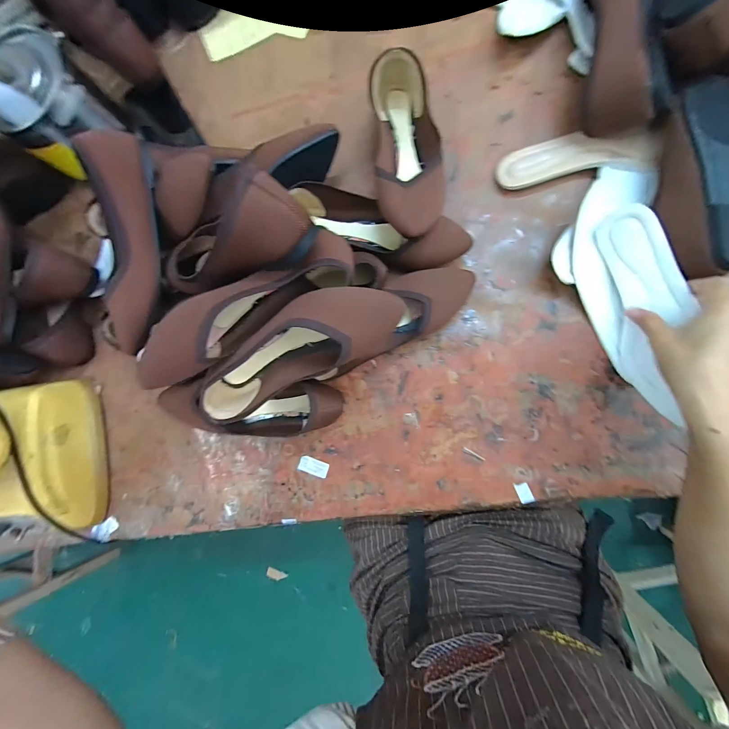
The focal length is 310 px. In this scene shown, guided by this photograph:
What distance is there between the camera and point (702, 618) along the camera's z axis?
10.80 inches

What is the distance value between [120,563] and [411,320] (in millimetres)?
1578

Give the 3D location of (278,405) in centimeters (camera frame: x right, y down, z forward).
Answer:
(-13.5, 6.5, 48.7)

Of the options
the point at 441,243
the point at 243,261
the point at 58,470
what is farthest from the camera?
the point at 58,470

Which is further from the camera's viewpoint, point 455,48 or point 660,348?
point 455,48

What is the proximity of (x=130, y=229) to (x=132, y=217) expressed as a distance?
0.046ft

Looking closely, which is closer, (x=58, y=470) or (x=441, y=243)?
(x=441, y=243)

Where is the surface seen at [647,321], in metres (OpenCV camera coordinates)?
(0.296, -0.044, 0.324)

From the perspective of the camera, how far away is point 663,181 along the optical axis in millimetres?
339

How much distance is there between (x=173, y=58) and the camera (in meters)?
0.464

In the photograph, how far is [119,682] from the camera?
114.5cm

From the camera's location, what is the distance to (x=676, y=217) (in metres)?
0.332

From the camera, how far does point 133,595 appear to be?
1.216 m

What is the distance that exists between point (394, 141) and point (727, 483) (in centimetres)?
49.7

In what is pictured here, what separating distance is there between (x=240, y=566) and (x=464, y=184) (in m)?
1.388

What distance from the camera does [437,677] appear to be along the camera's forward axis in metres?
0.262

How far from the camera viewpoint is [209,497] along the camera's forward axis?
44.3cm

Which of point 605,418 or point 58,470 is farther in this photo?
point 58,470

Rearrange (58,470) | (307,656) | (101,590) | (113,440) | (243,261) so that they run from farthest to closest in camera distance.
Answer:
(101,590) → (307,656) → (113,440) → (58,470) → (243,261)

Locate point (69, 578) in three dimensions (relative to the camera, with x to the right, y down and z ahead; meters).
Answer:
(-1.028, 0.743, 1.079)

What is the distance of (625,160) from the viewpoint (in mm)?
358

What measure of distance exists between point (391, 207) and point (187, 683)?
1696 mm

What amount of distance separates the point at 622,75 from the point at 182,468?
71.4 cm
